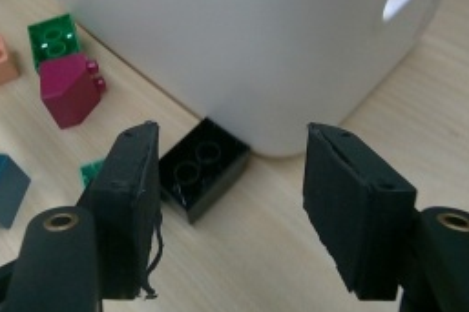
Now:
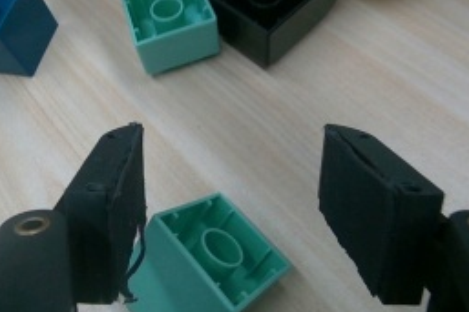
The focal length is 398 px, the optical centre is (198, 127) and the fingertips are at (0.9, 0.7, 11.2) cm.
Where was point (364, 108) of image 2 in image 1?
[260, 257]
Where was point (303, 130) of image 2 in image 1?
[217, 277]
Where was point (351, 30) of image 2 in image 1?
[257, 189]
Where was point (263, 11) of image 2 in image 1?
[186, 188]
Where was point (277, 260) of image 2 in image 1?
out of view
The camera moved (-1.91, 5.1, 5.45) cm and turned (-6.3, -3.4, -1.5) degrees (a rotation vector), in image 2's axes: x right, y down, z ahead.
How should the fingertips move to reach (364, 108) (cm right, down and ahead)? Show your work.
Match in image 1: (260, 257)
Lens distortion: small
Without the rotation = (260, 257) rotated by (6.3, 3.4, 1.5) degrees = (279, 213)
Disparity in y = 213 - 108 = 105 px
Pixels from centre = 213 - 127 = 86 px
Depth = (focal length * move down - pixels from centre * move ahead) / disparity = (398 * 5.1 - 86 * 5.45) / 105 = (2029.8 - 468.7) / 105 = 1561.1 / 105 = 14.9 cm
Right of the camera = (x - centre x) * depth / focal length = (364 - 198) * 14.9 / 398 = 6.2 cm
Down from the camera = (y - centre y) * depth / focal length = (108 - 127) * 14.9 / 398 = -0.7 cm
From the fingertips = (right, down, depth) - fingertips = (6.2, -0.7, 14.9) - (0.9, 0.7, 11.2) = (5.3, -1.4, 3.7) cm
Is that point where the fingertips would close? no
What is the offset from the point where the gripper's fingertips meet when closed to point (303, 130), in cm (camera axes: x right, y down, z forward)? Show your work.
Match in image 1: (217, 277)
Lens distortion: small
Without the rotation = (217, 277) rotated by (6.3, 3.4, 1.5) degrees = (236, 230)
Disparity in y = 230 - 130 = 100 px
Pixels from centre = 230 - 127 = 103 px
Depth = (focal length * move down - pixels from centre * move ahead) / disparity = (398 * 5.1 - 103 * 5.45) / 100 = (2029.8 - 561.35) / 100 = 1468.45 / 100 = 14.7 cm
Right of the camera = (x - centre x) * depth / focal length = (303 - 198) * 14.7 / 398 = 3.9 cm
Down from the camera = (y - centre y) * depth / focal length = (130 - 127) * 14.7 / 398 = 0.1 cm
From the fingertips = (right, down, depth) - fingertips = (3.9, 0.1, 14.7) - (0.9, 0.7, 11.2) = (3.0, -0.6, 3.5) cm
Is that point where the fingertips would close? no
